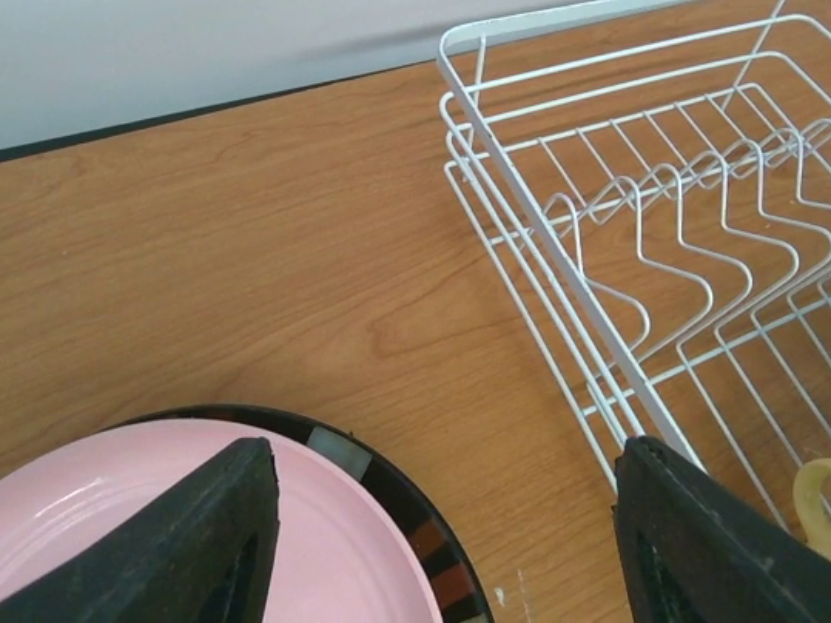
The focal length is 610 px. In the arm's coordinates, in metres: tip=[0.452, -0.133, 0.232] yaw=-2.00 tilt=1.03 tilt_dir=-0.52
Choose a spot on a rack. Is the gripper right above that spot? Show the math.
Rack: pixel (699, 202)
Spot straight below the gripper: (382, 583)
Offset right in the image: about 0.216 m
Offset up in the image: about 0.247 m
Image right, in the arm's axes = (cos(yaw), sin(yaw)) = (cos(-2.00), sin(-2.00)) = (-0.416, -0.909)
Image up, in the arm's axes = (-sin(yaw), cos(yaw)) = (0.909, -0.416)
Move = offset right * image right + offset up * image up = 0.216 * (-0.416, -0.909) + 0.247 * (0.909, -0.416) = (0.135, -0.299) m
Goal = tip + move = (0.452, -0.133) + (0.135, -0.299) = (0.587, -0.432) m
Distance to move = sqrt(0.135^2 + (-0.299)^2) = 0.328 m
Lined up (within 0.02 m)? 0.328 >= 0.02, so no
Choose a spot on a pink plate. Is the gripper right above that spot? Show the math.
Pink plate: pixel (346, 565)
Spot straight below the gripper: (382, 583)
Offset right in the image: about -0.014 m
Offset up in the image: about 0.007 m
Image right, in the arm's axes = (cos(yaw), sin(yaw)) = (cos(-2.00), sin(-2.00)) = (-0.416, -0.909)
Image up, in the arm's axes = (-sin(yaw), cos(yaw)) = (0.909, -0.416)
Move = offset right * image right + offset up * image up = -0.014 * (-0.416, -0.909) + 0.007 * (0.909, -0.416) = (0.012, 0.010) m
Goal = tip + move = (0.452, -0.133) + (0.012, 0.010) = (0.464, -0.123) m
Distance to move = sqrt(0.012^2 + 0.010^2) = 0.016 m
Lined up (within 0.02 m)? 0.016 < 0.02, so yes
